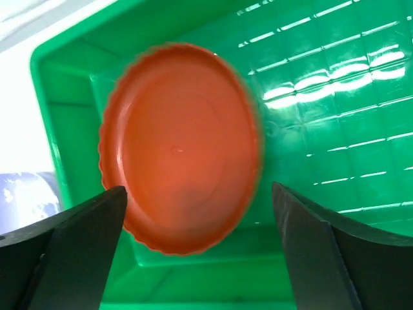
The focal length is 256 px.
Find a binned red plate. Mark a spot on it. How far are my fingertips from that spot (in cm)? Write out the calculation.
Where the fingertips would meet: at (198, 189), depth ~ 14.9 cm
Binned red plate: at (180, 148), depth ~ 23.1 cm
Ahead = object depth - fingertip depth = 23.1 - 14.9 = 8.2 cm
Right of the fingertips ~ -1.9 cm
Down from the fingertips ~ -2.6 cm
Straight-line distance = sqrt(ahead**2 + right**2 + down**2) = sqrt(8.2**2 + (-1.9)**2 + (-2.6)**2) = 8.8 cm
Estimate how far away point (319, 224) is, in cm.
8.7
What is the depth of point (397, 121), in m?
0.179
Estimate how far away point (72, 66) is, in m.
0.242
